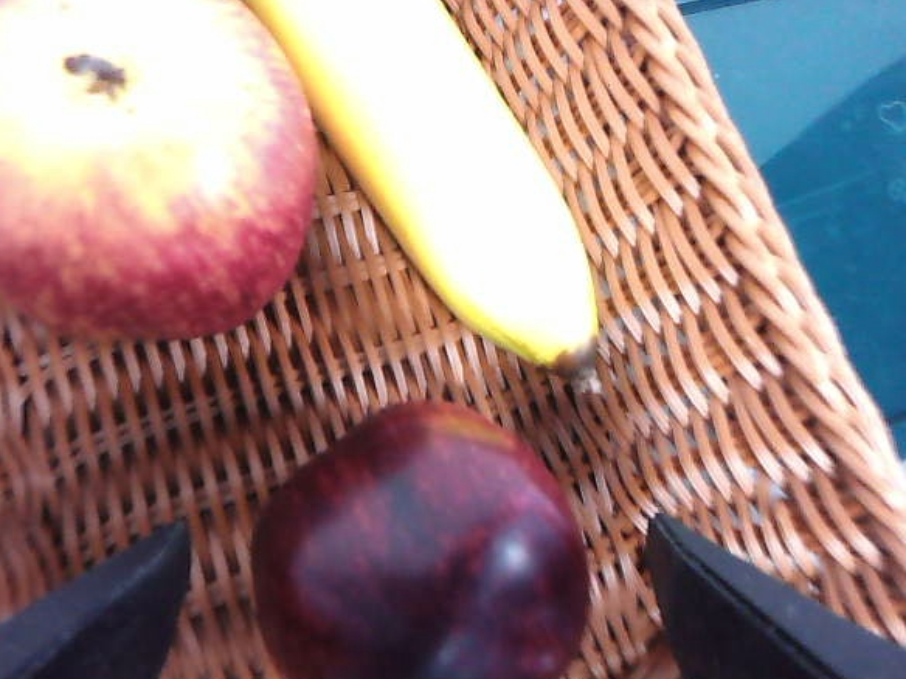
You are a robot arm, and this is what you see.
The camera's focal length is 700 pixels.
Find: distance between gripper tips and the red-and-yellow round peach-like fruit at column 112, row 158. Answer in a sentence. The red-and-yellow round peach-like fruit at column 112, row 158 is 81 mm away.
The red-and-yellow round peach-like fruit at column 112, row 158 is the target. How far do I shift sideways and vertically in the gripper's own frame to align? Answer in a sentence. To line the gripper up with the red-and-yellow round peach-like fruit at column 112, row 158 in its own frame, it should move 50 mm left and 63 mm up.
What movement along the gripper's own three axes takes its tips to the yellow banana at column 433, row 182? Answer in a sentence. The move is 2 mm right, 56 mm up and 50 mm forward.
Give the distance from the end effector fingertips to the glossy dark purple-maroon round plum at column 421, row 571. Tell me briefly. 17 mm in a straight line.
